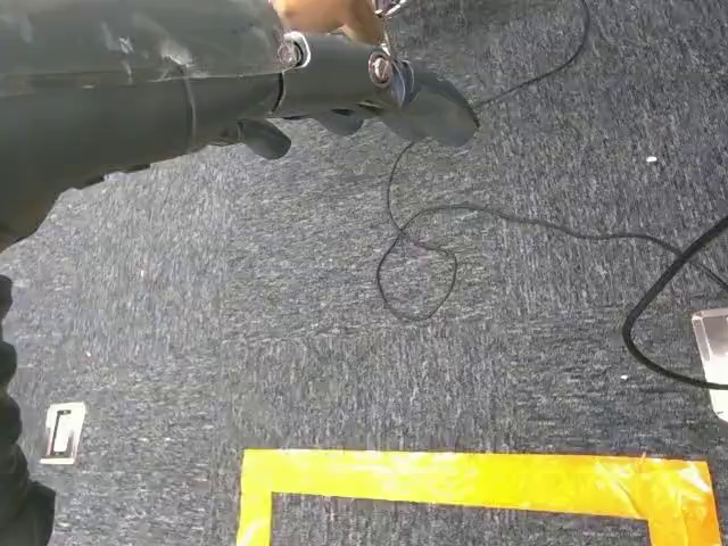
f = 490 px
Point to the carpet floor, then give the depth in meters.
<319, 341>, 0.741 m
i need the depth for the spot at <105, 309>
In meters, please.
1.031 m
